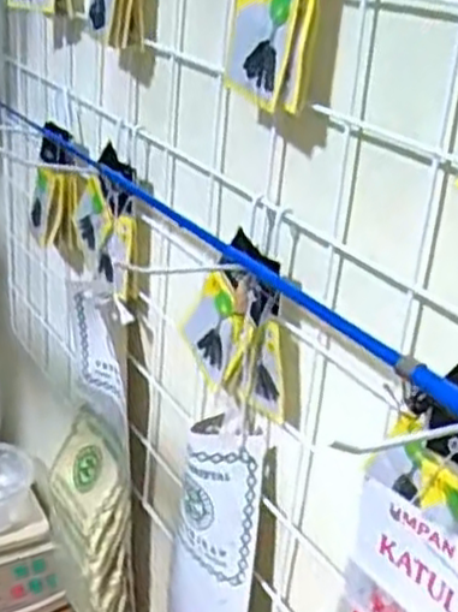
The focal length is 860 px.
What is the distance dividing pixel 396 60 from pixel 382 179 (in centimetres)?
5.4

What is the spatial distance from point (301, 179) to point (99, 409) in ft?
1.048

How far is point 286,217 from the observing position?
44.2 centimetres

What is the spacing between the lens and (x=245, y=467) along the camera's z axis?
0.501m

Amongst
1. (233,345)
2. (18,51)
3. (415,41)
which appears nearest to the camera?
(415,41)

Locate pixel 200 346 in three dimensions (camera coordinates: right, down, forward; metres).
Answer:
(-0.017, 0.025, 0.517)

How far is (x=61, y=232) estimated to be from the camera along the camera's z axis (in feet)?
2.256

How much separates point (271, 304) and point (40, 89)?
0.378m

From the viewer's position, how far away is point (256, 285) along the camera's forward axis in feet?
1.463

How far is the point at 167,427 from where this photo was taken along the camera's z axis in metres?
0.638

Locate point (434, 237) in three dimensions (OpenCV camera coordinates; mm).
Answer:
(88, -29, 368)

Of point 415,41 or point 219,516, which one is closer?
point 415,41

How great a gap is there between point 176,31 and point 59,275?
33.1cm

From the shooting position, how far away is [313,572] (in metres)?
0.505

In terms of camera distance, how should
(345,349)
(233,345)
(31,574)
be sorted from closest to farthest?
(345,349) < (233,345) < (31,574)

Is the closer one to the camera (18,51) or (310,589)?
(310,589)

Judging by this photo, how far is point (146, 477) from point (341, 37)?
15.34 inches

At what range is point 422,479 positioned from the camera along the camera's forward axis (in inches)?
14.48

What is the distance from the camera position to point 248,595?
1.713ft

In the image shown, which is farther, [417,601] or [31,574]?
[31,574]

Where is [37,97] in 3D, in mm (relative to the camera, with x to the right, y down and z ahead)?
(-164, -178, 734)

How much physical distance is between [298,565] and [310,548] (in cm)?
1.8

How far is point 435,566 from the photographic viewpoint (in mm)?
373
